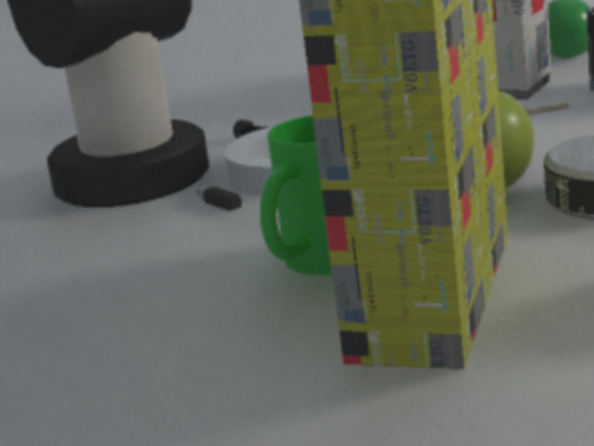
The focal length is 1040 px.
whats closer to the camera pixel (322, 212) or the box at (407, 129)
the box at (407, 129)
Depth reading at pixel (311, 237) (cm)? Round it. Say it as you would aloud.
sixty-six centimetres
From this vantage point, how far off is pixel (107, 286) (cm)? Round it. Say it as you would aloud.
seventy centimetres
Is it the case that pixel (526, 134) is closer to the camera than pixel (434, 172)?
no
